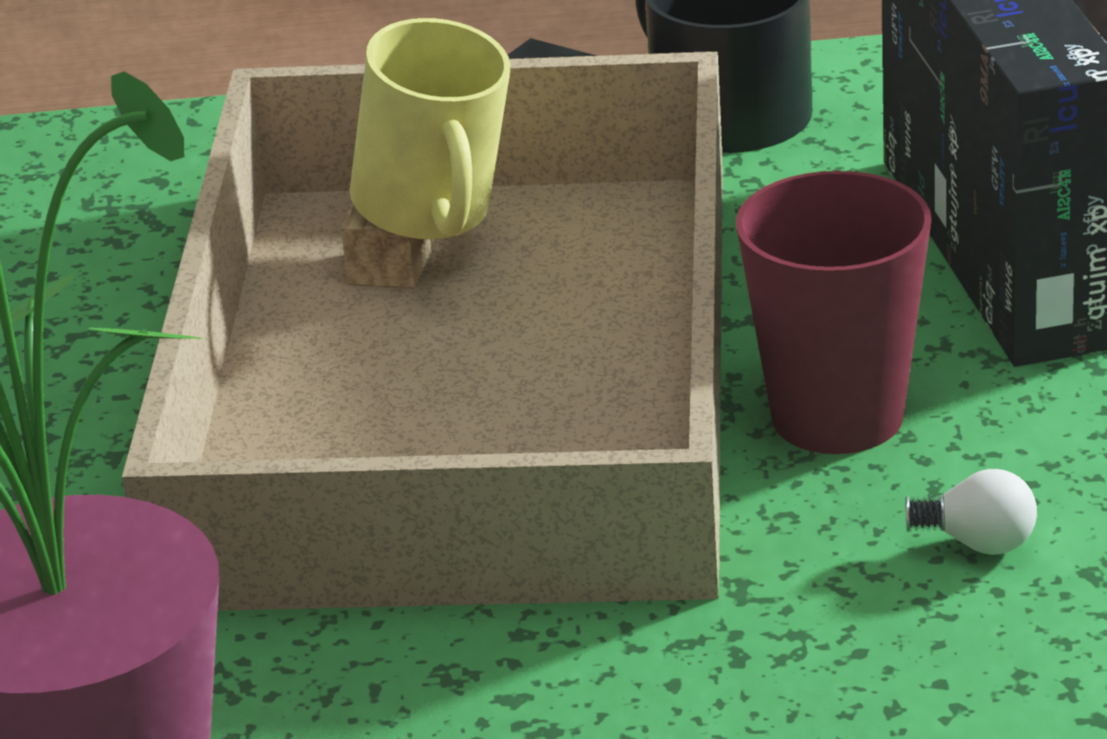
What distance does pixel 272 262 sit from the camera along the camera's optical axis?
1.730 meters

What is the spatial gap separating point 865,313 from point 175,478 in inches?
12.72

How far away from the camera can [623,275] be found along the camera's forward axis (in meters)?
1.696

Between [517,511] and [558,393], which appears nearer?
[517,511]

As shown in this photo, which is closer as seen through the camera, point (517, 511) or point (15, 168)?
point (517, 511)

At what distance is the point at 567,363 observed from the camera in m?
1.630

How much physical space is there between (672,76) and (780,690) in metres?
0.444

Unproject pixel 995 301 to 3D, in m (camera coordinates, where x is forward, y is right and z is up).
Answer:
(1.616, 0.218, 0.033)

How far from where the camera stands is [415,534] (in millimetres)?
1454

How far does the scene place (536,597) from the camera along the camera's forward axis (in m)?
1.470

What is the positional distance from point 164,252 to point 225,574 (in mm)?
326

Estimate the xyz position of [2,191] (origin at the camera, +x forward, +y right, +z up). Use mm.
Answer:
(1819, -306, 99)

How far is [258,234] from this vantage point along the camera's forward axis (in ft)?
5.759

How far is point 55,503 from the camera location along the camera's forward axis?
1.287m

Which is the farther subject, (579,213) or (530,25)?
(530,25)

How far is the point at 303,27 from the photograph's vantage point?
3478 millimetres

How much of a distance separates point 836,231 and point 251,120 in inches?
14.04
